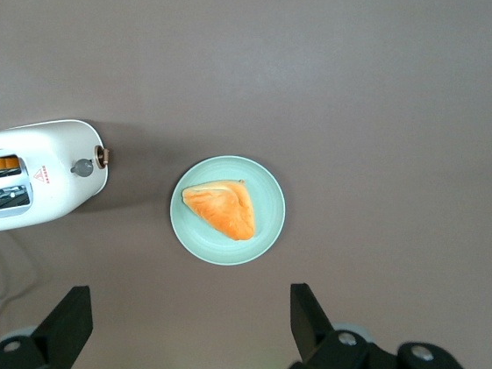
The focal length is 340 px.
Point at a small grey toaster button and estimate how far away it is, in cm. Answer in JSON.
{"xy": [82, 167], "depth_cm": 44.4}
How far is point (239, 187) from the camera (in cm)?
58.3
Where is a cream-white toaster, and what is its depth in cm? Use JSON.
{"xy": [54, 186], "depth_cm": 43.5}
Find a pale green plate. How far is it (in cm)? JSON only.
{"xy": [268, 184], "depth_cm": 59.0}
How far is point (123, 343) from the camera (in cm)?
65.8
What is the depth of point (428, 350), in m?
0.09
